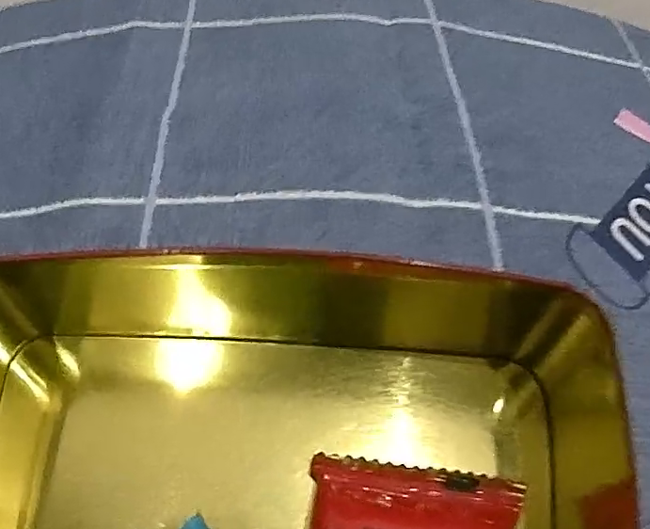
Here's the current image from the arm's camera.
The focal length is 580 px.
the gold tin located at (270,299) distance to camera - 15.3 cm
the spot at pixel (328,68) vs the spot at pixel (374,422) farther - the spot at pixel (328,68)
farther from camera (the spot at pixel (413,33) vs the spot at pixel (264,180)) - the spot at pixel (413,33)
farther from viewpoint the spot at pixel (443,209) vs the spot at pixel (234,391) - the spot at pixel (443,209)
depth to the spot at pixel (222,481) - 15.0 cm
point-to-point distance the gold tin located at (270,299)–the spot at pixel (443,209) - 8.7 cm
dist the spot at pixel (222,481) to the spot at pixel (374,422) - 4.7 cm
